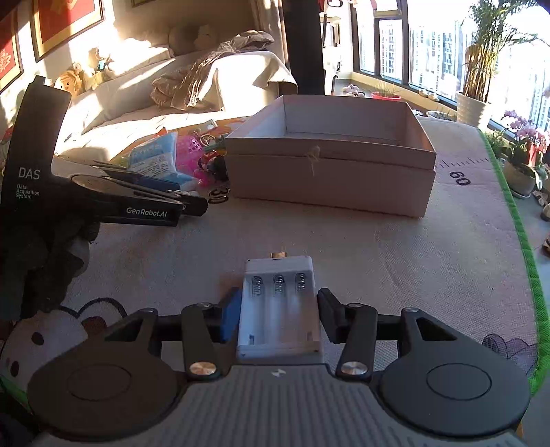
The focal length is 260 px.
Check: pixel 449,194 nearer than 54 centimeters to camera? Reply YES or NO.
YES.

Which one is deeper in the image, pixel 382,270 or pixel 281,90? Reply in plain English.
Pixel 281,90 lies farther out.

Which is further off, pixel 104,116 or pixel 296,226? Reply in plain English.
pixel 104,116

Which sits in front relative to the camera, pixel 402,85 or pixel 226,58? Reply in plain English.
Should be pixel 226,58.

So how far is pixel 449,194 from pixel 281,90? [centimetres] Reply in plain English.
About 86.3 centimeters, straight-line.

